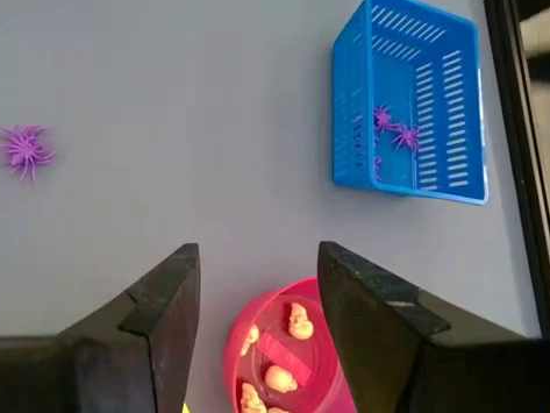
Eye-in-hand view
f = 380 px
If this photo were printed on thin paper and viewed from the front, which side would the purple spider trinket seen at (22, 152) be on, left or right? Left.
With x increasing rightward, is the step dx from the purple spider trinket to the image centre positive? Yes.
